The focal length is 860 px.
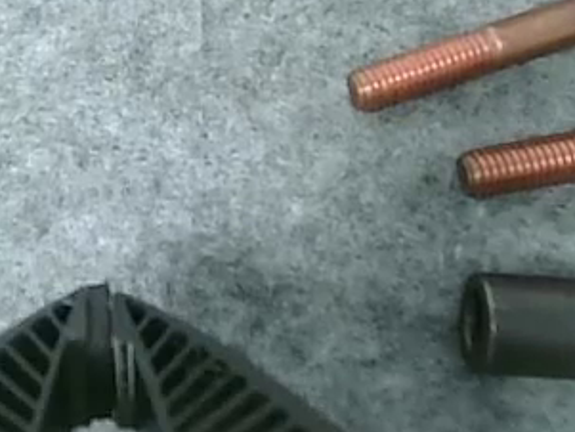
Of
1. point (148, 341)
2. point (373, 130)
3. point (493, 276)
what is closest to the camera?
point (148, 341)

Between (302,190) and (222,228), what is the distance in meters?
0.018

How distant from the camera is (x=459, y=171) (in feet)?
0.569

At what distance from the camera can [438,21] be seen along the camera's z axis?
18.8cm

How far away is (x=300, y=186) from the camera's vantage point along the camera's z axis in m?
0.174

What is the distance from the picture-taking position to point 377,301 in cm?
16.9

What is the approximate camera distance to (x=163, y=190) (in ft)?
0.564

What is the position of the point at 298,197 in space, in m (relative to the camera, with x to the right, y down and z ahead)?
(0.002, -0.004, 0.174)

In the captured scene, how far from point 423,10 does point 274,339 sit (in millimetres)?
78

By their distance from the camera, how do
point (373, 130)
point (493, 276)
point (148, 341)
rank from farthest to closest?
point (373, 130)
point (493, 276)
point (148, 341)

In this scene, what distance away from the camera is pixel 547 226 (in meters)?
0.176

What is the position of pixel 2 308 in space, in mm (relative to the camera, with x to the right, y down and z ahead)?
(-55, 18, 162)

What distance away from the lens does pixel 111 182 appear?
0.171 m

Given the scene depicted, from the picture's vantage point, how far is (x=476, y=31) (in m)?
0.177

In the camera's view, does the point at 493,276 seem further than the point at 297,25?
No

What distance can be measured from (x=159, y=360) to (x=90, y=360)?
0.010 meters

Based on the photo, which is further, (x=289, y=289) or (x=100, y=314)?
(x=289, y=289)

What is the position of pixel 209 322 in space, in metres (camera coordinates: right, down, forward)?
(-0.015, 0.020, 0.165)

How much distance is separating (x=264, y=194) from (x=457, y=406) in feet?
0.172

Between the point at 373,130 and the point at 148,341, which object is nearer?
the point at 148,341

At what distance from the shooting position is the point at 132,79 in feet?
0.587

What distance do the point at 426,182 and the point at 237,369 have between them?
0.079 metres
